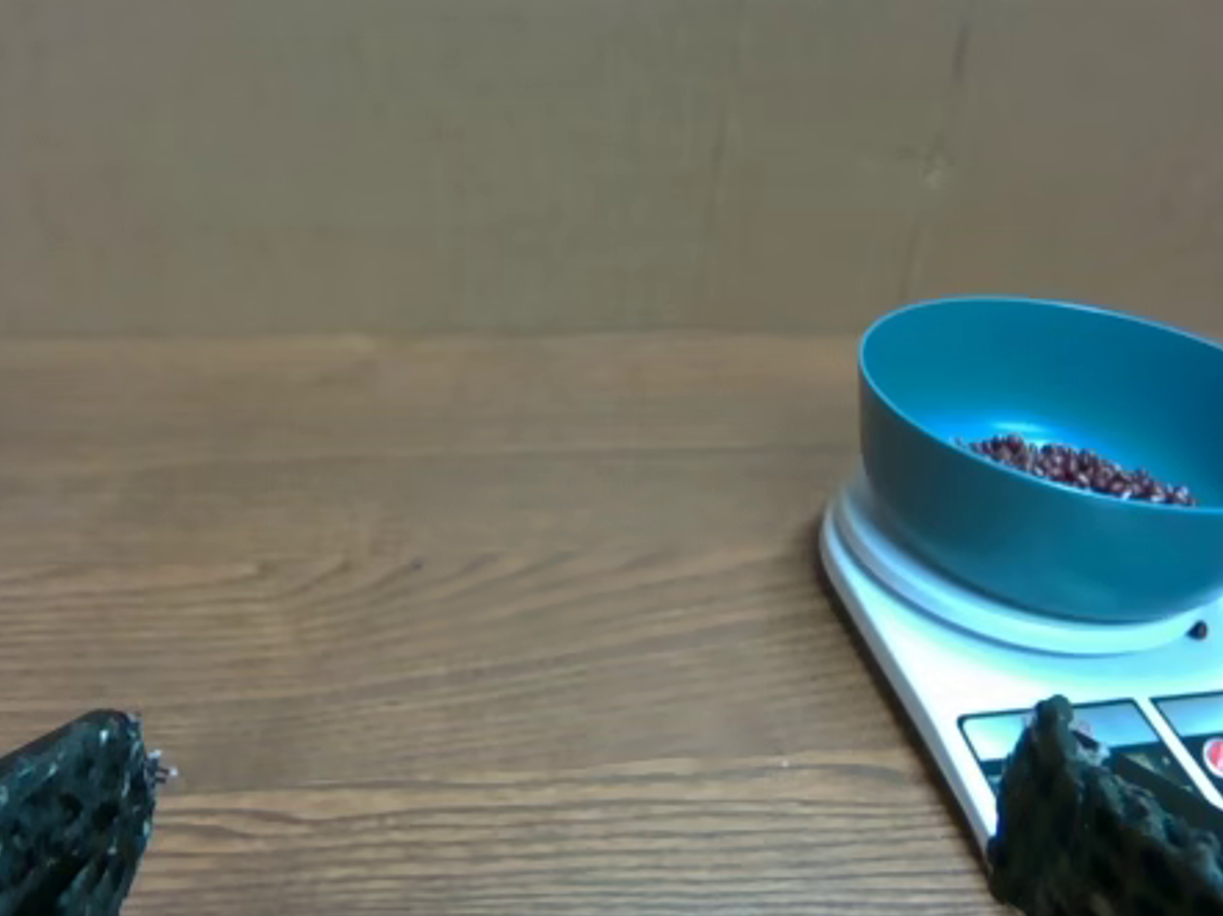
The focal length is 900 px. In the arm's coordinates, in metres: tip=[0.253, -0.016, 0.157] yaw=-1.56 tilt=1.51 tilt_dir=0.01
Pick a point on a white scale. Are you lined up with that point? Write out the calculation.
White scale: at (1216, 707)
Going straight down, the gripper lands: below the picture
Gap right in the picture ≈ 0.223 m
Gap up in the picture ≈ 0.157 m
Picture right, in the arm's axes = (cos(yaw), sin(yaw)) = (cos(-1.56), sin(-1.56)) = (0.011, -1.000)
Picture up, in the arm's axes = (-sin(yaw), cos(yaw)) = (1.000, 0.011)
Move = gap right × picture right + gap up × picture up = 0.223 × (0.011, -1.000) + 0.157 × (1.000, 0.011) = (0.159, -0.221) m
Goal = tip + move = (0.253, -0.016) + (0.159, -0.221) = (0.412, -0.237) m
Distance to move = √(0.159² + (-0.221)²) = 0.272 m
Lined up (within 0.02 m)? 0.272 ≥ 0.02, so no
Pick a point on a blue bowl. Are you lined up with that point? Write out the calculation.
Blue bowl: at (1050, 372)
Going straight down, the gripper lands: below the picture
Gap right in the picture ≈ 0.213 m
Gap up in the picture ≈ 0.306 m
Picture right, in the arm's axes = (cos(yaw), sin(yaw)) = (cos(-1.56), sin(-1.56)) = (0.011, -1.000)
Picture up, in the arm's axes = (-sin(yaw), cos(yaw)) = (1.000, 0.011)
Move = gap right × picture right + gap up × picture up = 0.213 × (0.011, -1.000) + 0.306 × (1.000, 0.011) = (0.308, -0.210) m
Goal = tip + move = (0.253, -0.016) + (0.308, -0.210) = (0.561, -0.226) m
Distance to move = √(0.308² + (-0.210)²) = 0.373 m
Lined up (within 0.02 m)? 0.373 ≥ 0.02, so no
